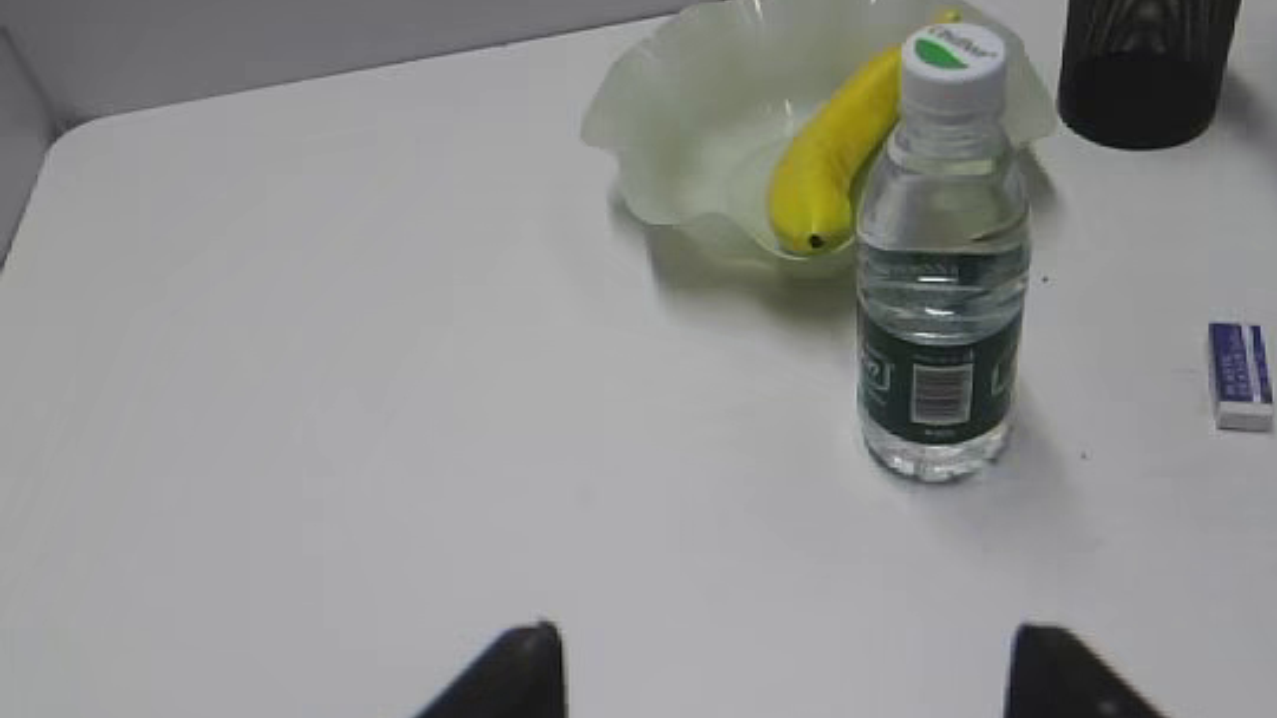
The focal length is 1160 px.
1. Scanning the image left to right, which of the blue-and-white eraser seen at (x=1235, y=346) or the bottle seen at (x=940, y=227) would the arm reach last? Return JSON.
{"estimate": "the blue-and-white eraser"}
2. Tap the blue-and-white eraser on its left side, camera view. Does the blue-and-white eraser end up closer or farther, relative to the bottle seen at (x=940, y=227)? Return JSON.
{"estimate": "farther"}
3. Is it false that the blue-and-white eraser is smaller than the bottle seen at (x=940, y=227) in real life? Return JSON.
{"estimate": "no"}
